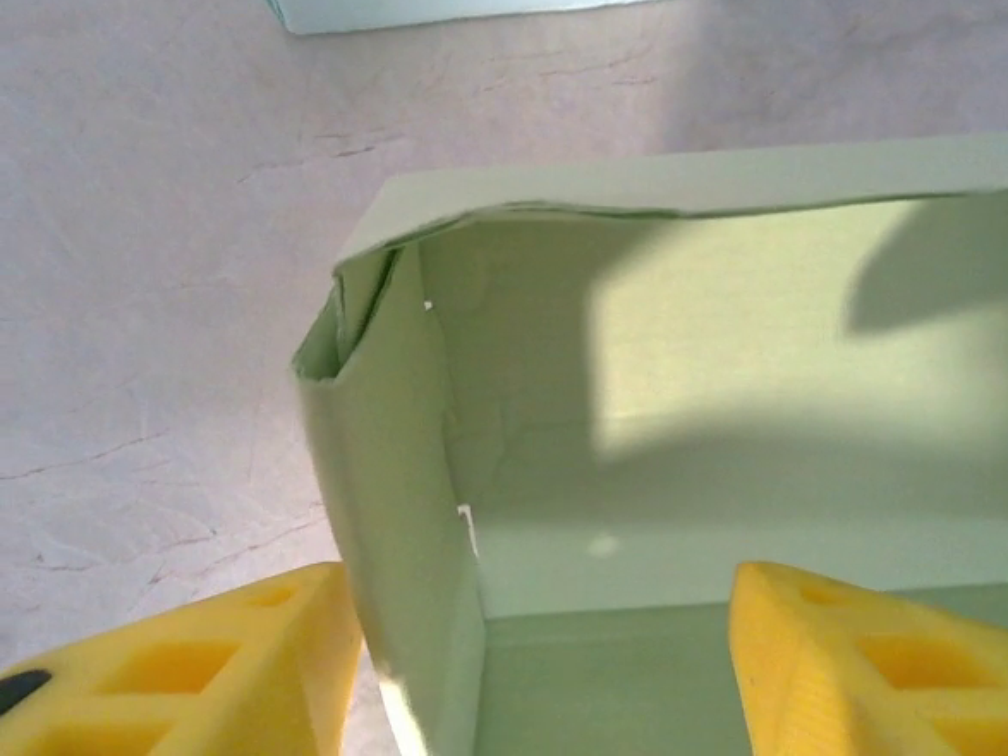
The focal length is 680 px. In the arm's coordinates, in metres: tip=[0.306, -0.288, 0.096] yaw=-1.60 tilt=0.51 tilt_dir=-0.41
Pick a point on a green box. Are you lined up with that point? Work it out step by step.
Green box: pixel (687, 344)
Spot straight below the gripper: (497, 521)
Gap right in the image ≈ 0.035 m
Gap up in the image ≈ 0.035 m
Image right, in the arm's axes = (cos(yaw), sin(yaw)) = (cos(-1.60), sin(-1.60)) = (-0.029, -1.000)
Image up, in the arm's axes = (-sin(yaw), cos(yaw)) = (1.000, -0.029)
Move = gap right × image right + gap up × image up = 0.035 × (-0.029, -1.000) + 0.035 × (1.000, -0.029) = (0.034, -0.036) m
Goal = tip + move = (0.306, -0.288) + (0.034, -0.036) = (0.340, -0.324) m
Distance to move = √(0.034² + (-0.036)²) = 0.050 m
Lined up (within 0.02 m)? 0.050 ≥ 0.02, so no
